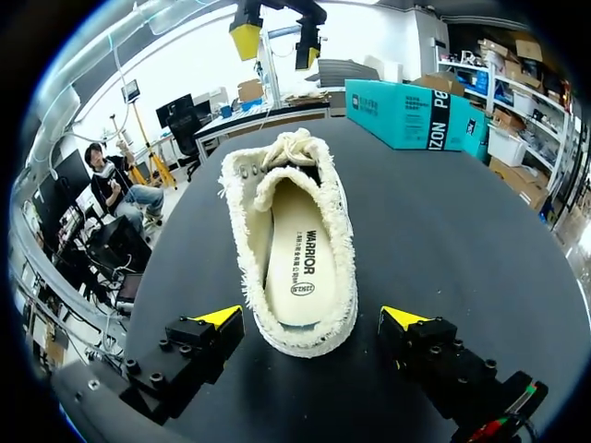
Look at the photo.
[request] From the camera, how far is the spot at pixel <379, 388> (mm)? Number only.
[reply] 98
[request] How far do you reckon the spot at pixel <404, 147> is from the spot at pixel <466, 294> (mm)? Number only.
[reply] 334
[request] By what amount is the spot at pixel <439, 280> deeper than the spot at pixel <240, 374> (mm)? Number only.
[reply] 35
[request] Is the spot at pixel <394, 191> nearer the camera than the spot at pixel <466, 294> is?
[reply] no
[request] Say the depth of the spot at pixel <151, 305>. (Unit: mm) Number only.
[reply] 160
[request] camera to the spot at pixel <404, 147> distance pls
(Unit: mm) Number only.
[reply] 351
[request] Work out how far the spot at pixel <240, 374> is from the spot at pixel <394, 191>. (Unit: mm) Number only.
[reply] 279
[request] Between the spot at pixel <379, 388> and the spot at pixel <151, 305>, how far is it (mm)? Number only.
[reply] 240
